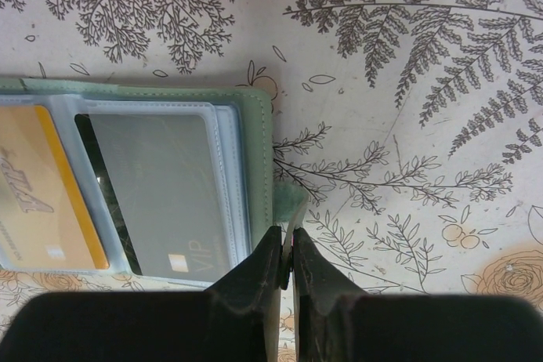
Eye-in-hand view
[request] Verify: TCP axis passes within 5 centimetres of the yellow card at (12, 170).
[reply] No
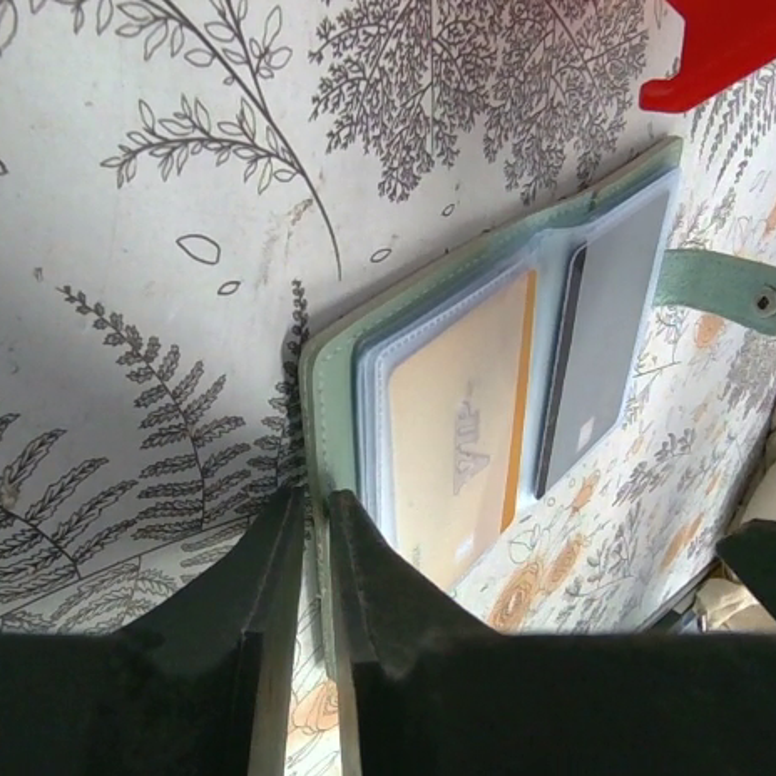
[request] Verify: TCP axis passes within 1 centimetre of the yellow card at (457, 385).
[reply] No
